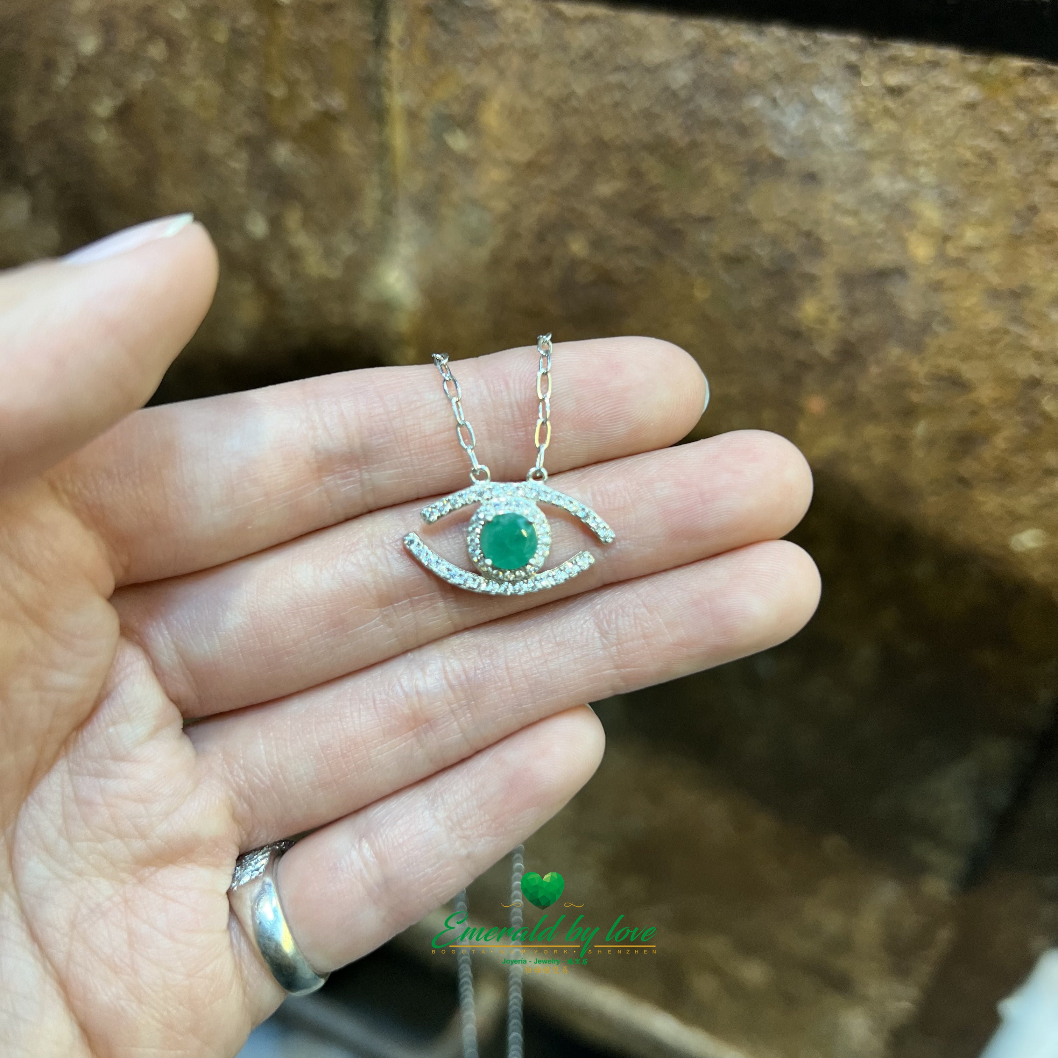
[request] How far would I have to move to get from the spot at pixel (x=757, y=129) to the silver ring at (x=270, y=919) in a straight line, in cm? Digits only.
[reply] 10.9
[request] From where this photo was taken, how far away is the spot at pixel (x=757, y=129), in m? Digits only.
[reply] 0.152
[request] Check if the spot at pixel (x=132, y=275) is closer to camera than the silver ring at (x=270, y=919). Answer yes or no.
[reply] Yes
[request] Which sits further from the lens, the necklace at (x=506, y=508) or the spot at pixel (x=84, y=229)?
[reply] spot at pixel (x=84, y=229)
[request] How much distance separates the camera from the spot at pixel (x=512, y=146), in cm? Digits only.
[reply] 16.2
